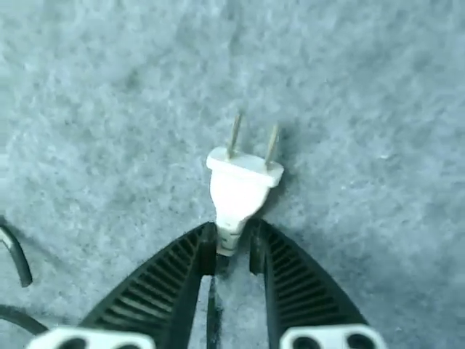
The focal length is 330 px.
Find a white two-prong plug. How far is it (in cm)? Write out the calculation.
Location: (240, 185)
Edges: (206, 162), (265, 200)
Size in pixels = √((265 − 206)² + (200 − 162)²) = 70 px
Actual size ≈ 2.2 cm
Distance from the camera = focal length × actual size ÷ size in pixels = 330 × 2.2 ÷ 70 = 10.4 cm
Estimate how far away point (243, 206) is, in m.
0.107
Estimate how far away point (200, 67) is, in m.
0.105
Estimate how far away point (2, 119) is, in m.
0.129
